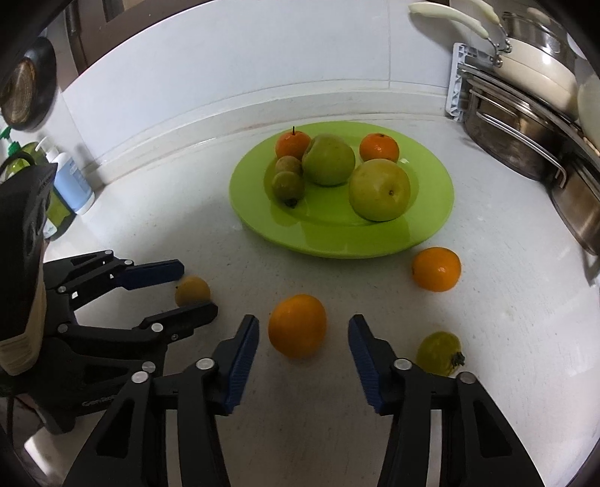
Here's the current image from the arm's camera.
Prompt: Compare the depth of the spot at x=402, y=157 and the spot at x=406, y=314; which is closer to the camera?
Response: spot at x=406, y=314

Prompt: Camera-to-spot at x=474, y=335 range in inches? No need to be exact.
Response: 5

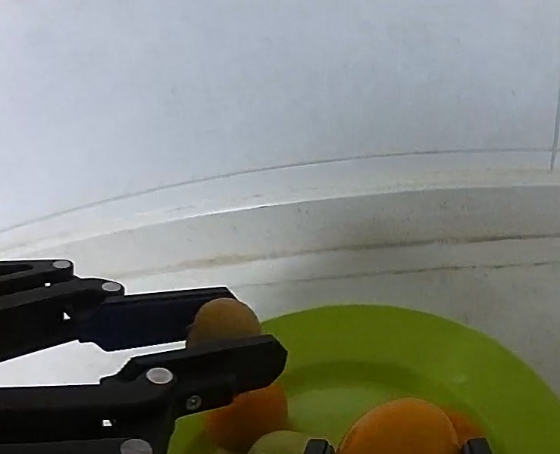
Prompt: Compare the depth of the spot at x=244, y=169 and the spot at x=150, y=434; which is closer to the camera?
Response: spot at x=150, y=434

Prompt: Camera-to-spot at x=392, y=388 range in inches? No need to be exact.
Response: 9

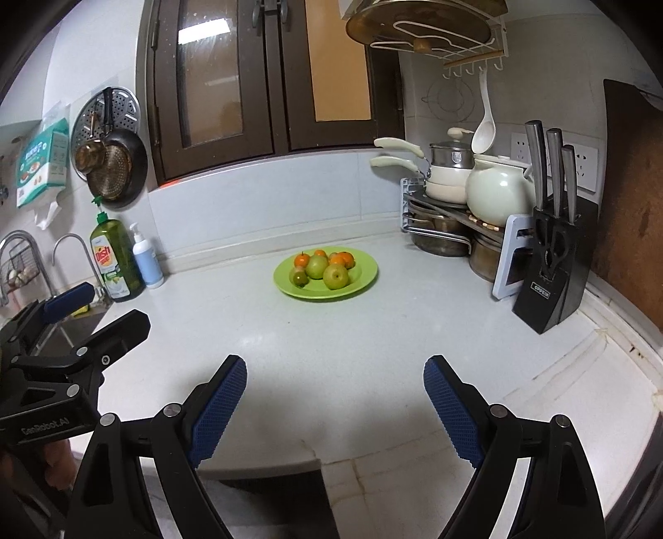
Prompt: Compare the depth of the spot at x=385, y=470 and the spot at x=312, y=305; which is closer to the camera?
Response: spot at x=385, y=470

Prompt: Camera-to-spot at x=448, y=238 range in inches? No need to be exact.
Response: 21

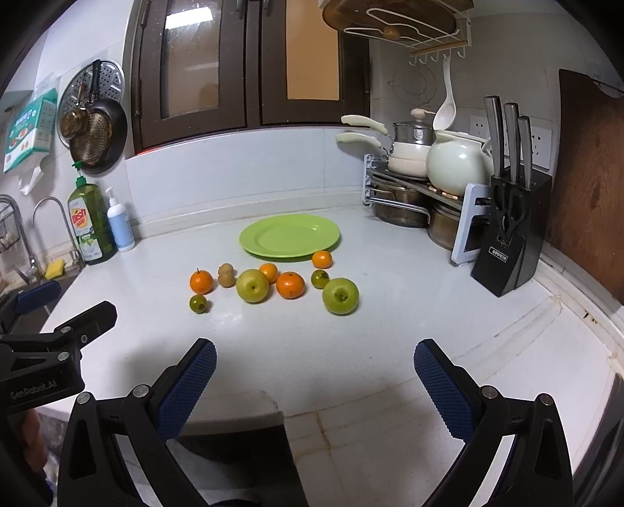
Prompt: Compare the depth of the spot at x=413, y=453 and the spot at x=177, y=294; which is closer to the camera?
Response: spot at x=413, y=453

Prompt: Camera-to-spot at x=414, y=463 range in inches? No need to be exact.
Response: 6

